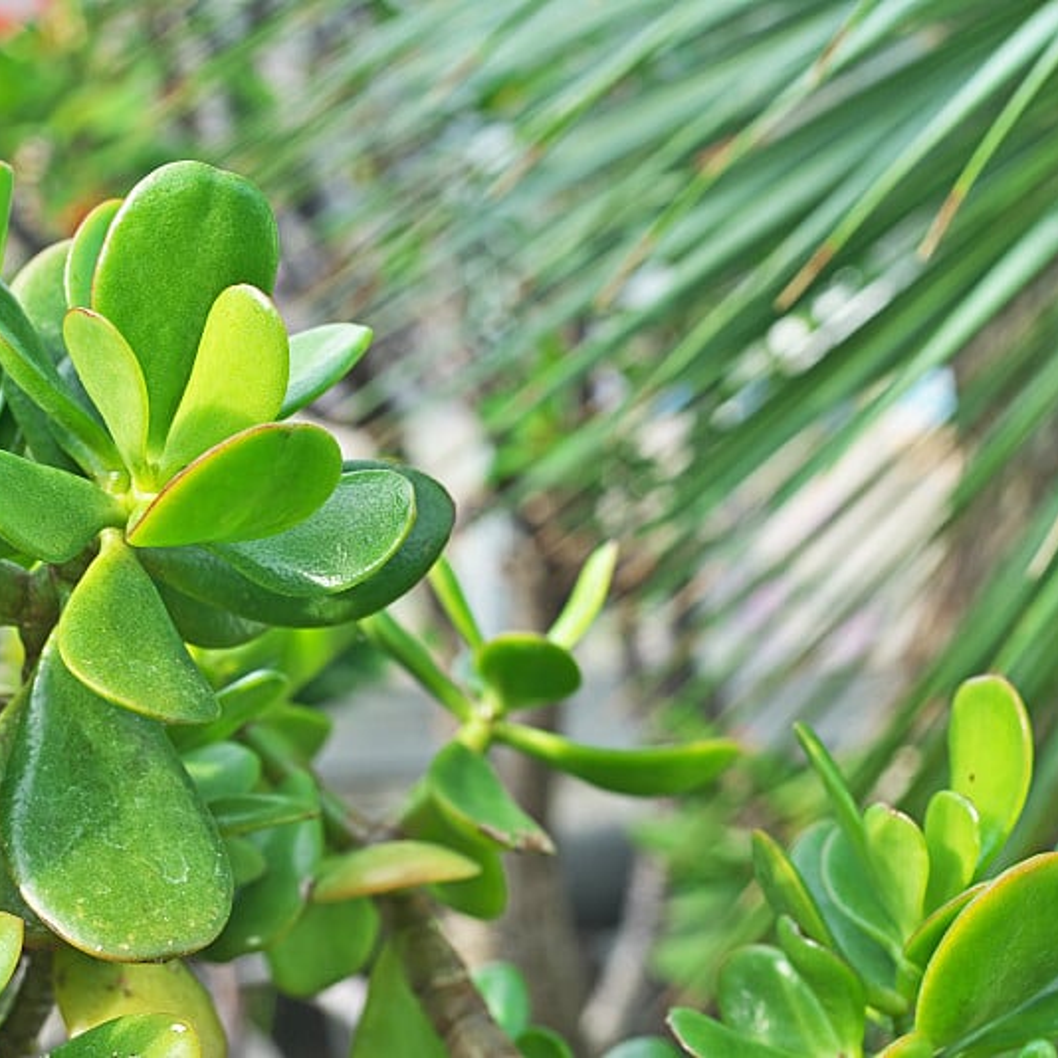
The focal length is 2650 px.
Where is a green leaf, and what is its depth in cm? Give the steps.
Location: (107, 827)
Edges: (36, 672), (175, 953)
Size in pixels = √((175 - 36)² + (953 - 672)²) = 313 px
Real size ≈ 4.4 cm
Distance = focal length · real size / size in pixels = 2650 · 4.4 / 313 = 37.3 cm
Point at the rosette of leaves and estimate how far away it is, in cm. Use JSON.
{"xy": [20, 520], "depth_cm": 36.3}
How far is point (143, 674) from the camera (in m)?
0.36
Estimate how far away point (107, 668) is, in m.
0.36
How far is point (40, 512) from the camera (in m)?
0.37
